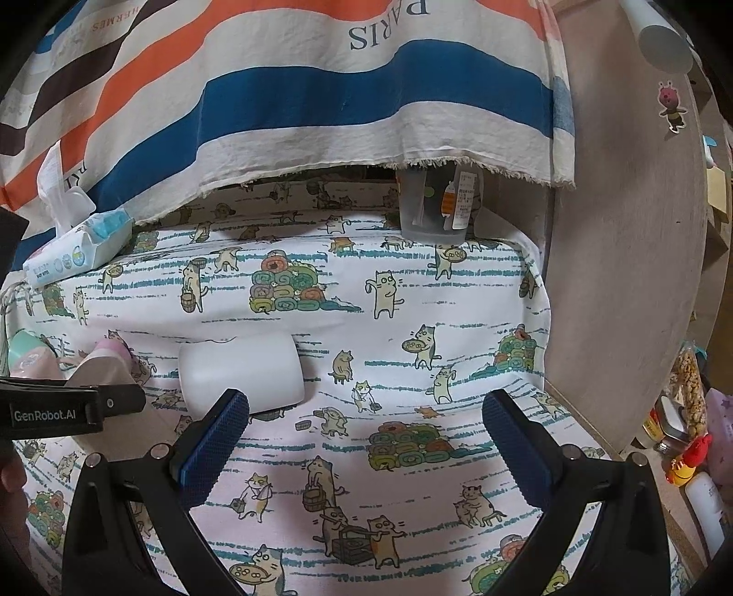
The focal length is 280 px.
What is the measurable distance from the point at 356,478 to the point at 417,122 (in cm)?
28.6

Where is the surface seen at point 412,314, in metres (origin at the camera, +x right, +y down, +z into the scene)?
(0.050, 0.006, 0.300)

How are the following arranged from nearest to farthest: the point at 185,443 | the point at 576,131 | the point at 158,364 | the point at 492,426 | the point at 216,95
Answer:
the point at 185,443 → the point at 492,426 → the point at 216,95 → the point at 576,131 → the point at 158,364

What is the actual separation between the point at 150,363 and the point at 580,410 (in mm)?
532

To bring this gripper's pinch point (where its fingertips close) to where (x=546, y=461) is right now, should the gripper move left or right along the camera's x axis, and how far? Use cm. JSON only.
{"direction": "right", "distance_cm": 5.0}

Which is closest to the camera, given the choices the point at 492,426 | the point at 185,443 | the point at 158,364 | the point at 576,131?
the point at 185,443

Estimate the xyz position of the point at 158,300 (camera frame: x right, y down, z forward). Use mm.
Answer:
(-223, -10, 242)

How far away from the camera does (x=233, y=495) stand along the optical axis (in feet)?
0.540

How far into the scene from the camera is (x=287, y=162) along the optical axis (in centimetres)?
22.3

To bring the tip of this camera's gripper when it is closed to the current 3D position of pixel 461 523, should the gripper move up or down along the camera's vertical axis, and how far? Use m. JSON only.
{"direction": "down", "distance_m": 0.117}

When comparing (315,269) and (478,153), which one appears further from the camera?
(315,269)

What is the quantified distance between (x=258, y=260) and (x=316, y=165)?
11.0 centimetres

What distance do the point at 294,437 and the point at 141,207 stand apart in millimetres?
363

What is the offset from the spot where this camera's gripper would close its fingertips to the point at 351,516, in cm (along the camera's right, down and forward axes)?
(-1.2, 11.1, 3.2)

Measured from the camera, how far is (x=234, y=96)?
6.76 inches

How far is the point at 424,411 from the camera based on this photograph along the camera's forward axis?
291 mm

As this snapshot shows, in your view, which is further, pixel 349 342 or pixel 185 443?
pixel 349 342

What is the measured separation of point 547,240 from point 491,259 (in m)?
0.090

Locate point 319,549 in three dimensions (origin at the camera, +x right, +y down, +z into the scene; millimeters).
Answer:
(-30, 155, 131)

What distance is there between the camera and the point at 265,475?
188 millimetres

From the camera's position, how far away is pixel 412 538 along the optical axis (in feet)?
0.469

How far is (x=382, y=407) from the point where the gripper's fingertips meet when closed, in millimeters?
186

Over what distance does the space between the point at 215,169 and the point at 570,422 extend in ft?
1.401

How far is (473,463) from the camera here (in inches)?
7.97

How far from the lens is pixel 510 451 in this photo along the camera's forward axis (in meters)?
0.079

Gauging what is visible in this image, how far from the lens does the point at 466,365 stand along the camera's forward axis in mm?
328

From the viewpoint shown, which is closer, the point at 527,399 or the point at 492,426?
the point at 492,426
